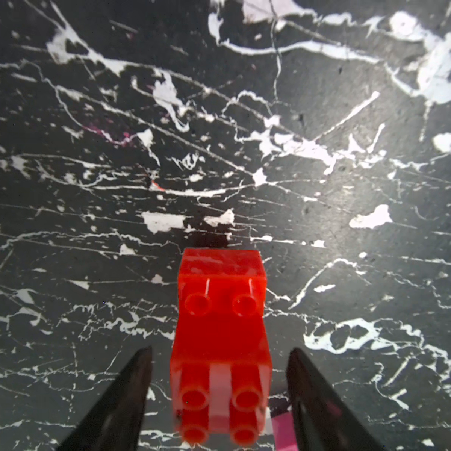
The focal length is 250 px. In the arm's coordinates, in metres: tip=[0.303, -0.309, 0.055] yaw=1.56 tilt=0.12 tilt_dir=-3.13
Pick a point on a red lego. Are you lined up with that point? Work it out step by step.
Red lego: pixel (220, 363)
Spot straight below the gripper: (221, 363)
Error right in the picture ≈ 0.001 m
Error up in the picture ≈ 0.015 m
Picture right, in the arm's axes = (cos(yaw), sin(yaw)) = (cos(1.56), sin(1.56)) = (0.011, 1.000)
Picture up, in the arm's axes = (-sin(yaw), cos(yaw)) = (-1.000, 0.011)
Move = error right · picture right + error up · picture up = 0.001 · (0.011, 1.000) + 0.015 · (-1.000, 0.011) = (-0.015, 0.001) m
Target = tip + move = (0.303, -0.309) + (-0.015, 0.001) = (0.288, -0.308) m
Length of the move = √((-0.015)² + 0.001²) = 0.015 m
Lined up (within 0.02 m)? 0.015 < 0.02, so yes
